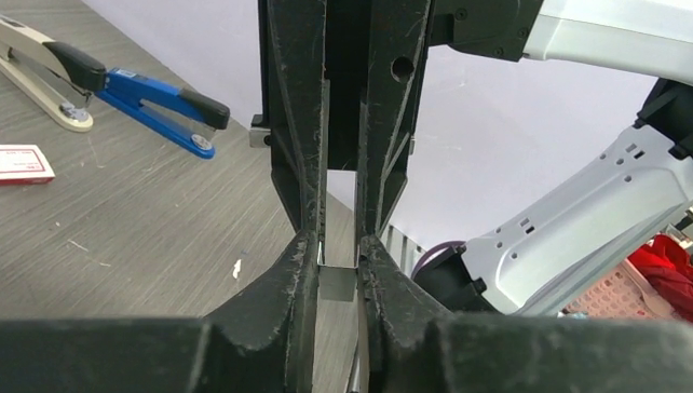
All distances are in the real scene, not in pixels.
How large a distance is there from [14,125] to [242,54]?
1.141 ft

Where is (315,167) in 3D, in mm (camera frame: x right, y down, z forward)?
(-11, -10, 163)

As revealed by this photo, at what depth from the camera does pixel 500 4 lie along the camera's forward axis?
9.89 inches

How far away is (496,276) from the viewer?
0.408 m

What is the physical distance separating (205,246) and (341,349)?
174 millimetres

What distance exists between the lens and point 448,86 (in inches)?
26.83

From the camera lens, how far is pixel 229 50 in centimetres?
69.6

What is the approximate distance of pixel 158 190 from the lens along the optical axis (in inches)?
19.01

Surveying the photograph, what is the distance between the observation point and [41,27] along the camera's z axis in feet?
1.846

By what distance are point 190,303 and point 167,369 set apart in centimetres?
39.5

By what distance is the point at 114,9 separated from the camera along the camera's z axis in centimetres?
69.5

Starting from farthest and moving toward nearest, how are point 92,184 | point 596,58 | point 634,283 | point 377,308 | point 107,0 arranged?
1. point 634,283
2. point 107,0
3. point 92,184
4. point 596,58
5. point 377,308

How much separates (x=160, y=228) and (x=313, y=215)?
13.04 inches

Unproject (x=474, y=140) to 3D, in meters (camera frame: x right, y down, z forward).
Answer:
(0.194, -0.084, 0.709)

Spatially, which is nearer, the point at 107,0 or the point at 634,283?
the point at 107,0

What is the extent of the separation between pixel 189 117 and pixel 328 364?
326mm

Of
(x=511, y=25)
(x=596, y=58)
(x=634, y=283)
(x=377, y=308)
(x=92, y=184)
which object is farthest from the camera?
(x=634, y=283)

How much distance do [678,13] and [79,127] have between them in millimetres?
511

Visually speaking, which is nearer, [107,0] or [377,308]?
[377,308]

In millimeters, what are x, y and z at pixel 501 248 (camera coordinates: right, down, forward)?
(138, 47, 417)

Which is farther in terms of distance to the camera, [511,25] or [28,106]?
[28,106]

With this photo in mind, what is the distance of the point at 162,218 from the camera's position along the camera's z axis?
0.456 m

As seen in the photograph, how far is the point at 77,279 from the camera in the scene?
350 mm
